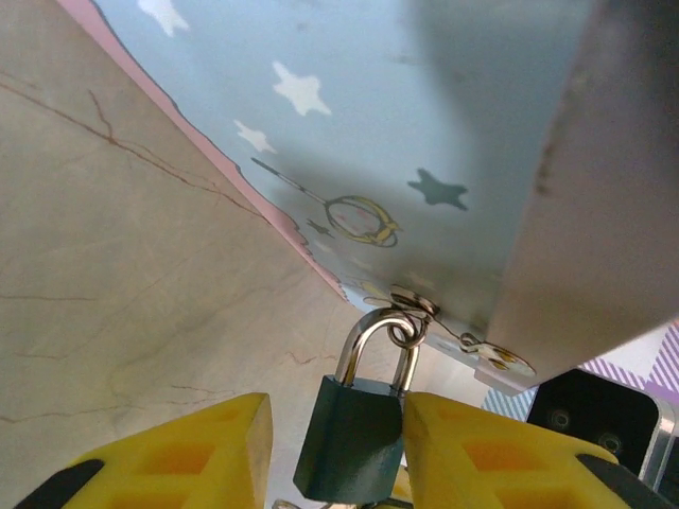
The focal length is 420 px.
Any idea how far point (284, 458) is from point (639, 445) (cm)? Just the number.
14.2
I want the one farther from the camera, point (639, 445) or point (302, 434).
point (302, 434)
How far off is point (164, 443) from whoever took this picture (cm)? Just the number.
6.9
